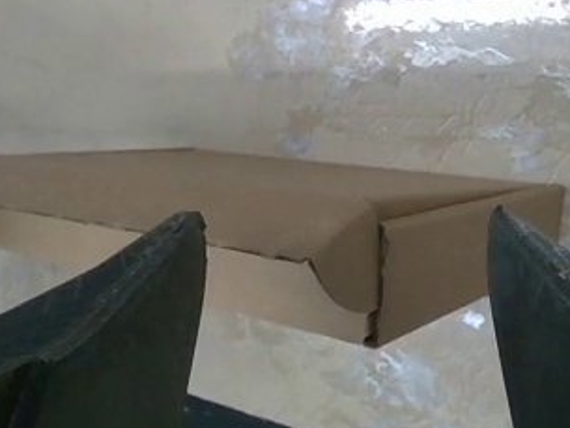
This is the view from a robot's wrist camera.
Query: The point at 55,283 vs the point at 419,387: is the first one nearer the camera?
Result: no
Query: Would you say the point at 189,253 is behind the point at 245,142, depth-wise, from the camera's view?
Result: no
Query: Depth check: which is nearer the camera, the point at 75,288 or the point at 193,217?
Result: the point at 75,288
